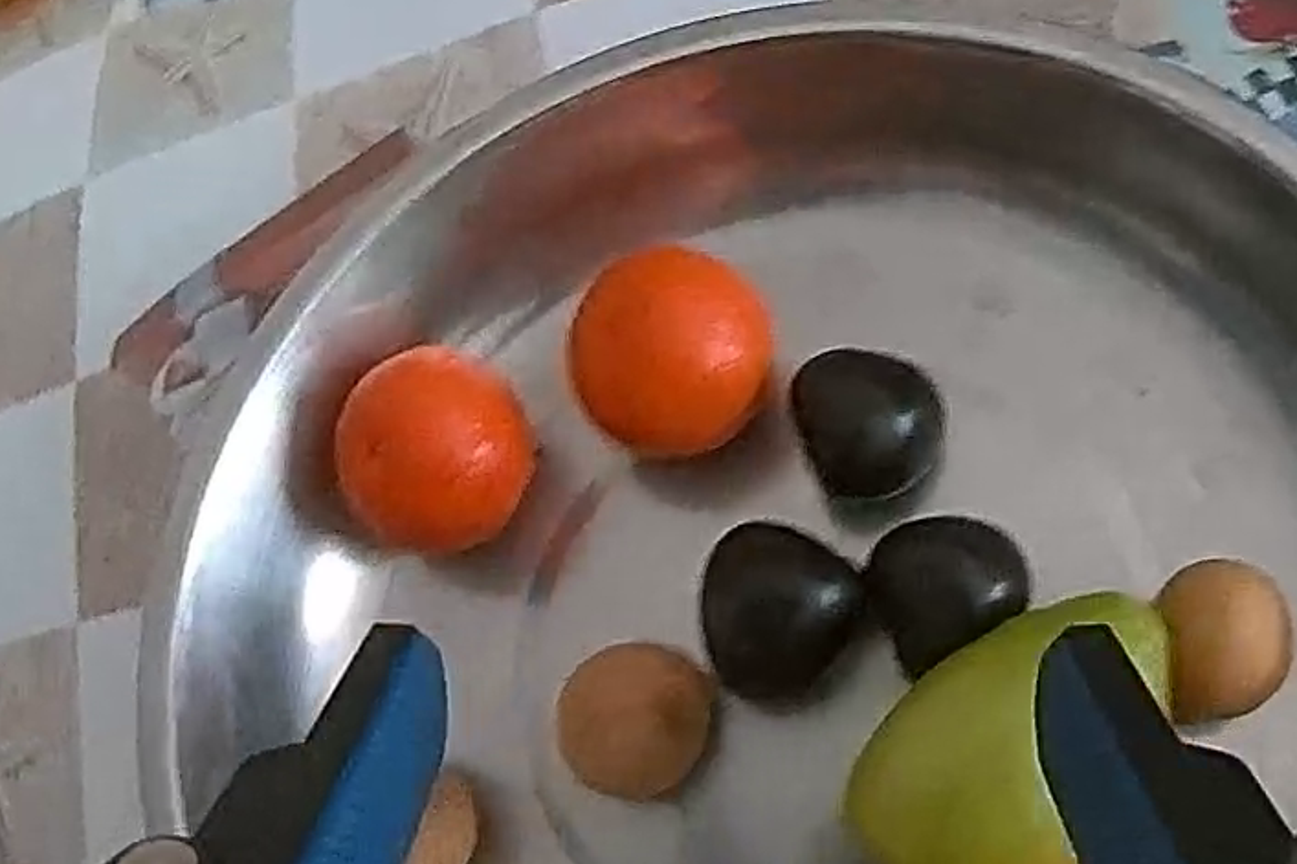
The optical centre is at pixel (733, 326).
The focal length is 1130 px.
Q: Estimate the camera-relative 3D coordinates of the green mango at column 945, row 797. Units: centimeters. Axes: x right, y up, z backward.
A: (2.9, -6.0, -14.3)
